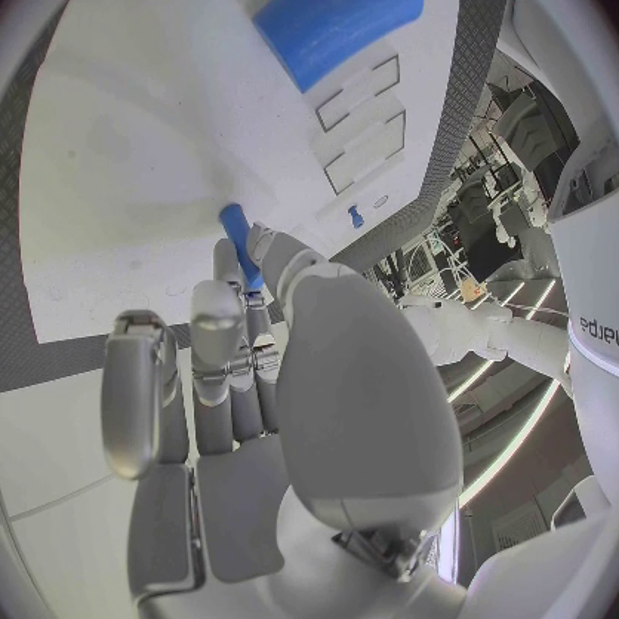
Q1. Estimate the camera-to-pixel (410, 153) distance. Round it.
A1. Approx. 7 inches.

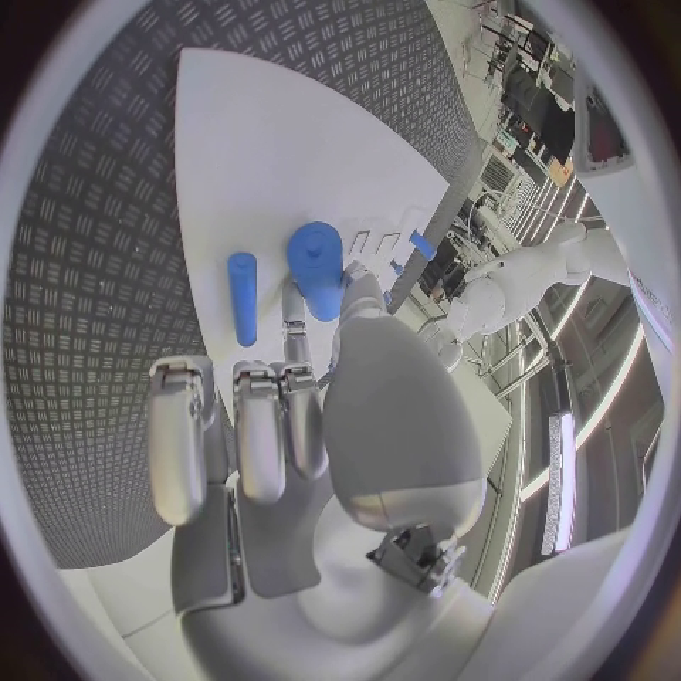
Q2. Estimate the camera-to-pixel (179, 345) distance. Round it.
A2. Approx. 4 inches.

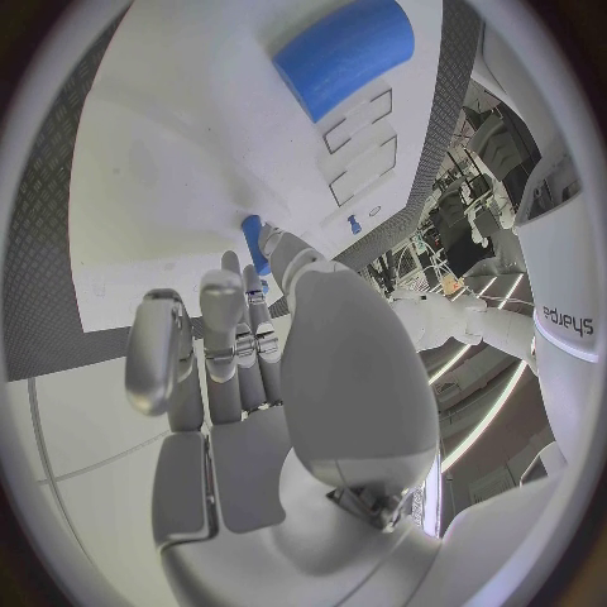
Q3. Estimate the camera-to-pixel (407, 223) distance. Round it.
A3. Approx. 17 inches.

